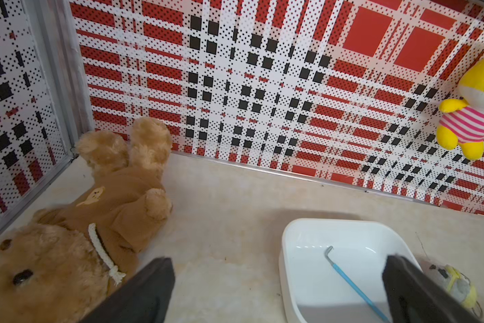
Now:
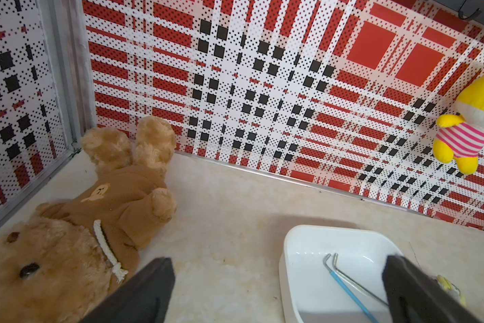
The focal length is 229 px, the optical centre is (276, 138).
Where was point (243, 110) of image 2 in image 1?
[240, 106]
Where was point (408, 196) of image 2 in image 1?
[413, 186]
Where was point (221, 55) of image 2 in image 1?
[214, 52]
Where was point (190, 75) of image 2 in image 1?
[183, 74]
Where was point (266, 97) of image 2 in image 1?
[262, 92]
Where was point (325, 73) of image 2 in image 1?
[321, 63]
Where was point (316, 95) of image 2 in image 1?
[313, 87]
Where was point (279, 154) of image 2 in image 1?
[279, 149]
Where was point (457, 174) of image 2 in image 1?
[464, 161]
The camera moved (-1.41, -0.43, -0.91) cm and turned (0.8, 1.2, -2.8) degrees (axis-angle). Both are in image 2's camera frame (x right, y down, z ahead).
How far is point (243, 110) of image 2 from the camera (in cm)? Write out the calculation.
Match in image 1: (240, 106)
Lens distortion: small
Without the rotation = (240, 106) rotated by (-0.8, -1.2, 2.8) degrees = (237, 107)
Disparity in x = 237 - 243 = -6 px, too small to triangulate
Depth by eye ~ 52.9 cm
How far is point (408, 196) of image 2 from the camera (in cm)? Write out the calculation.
Match in image 1: (413, 186)
Lens distortion: small
Without the rotation = (413, 186) rotated by (-0.8, -1.2, 2.8) degrees = (404, 195)
Disparity in x = 404 - 408 = -4 px, too small to triangulate
Depth by eye ~ 70.4 cm
